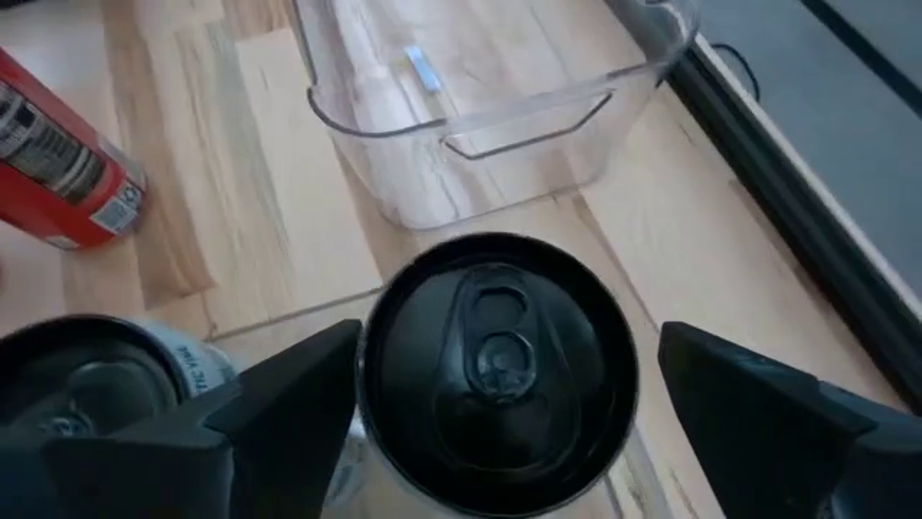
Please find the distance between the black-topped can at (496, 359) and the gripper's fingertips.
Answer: approximately 1.0 cm
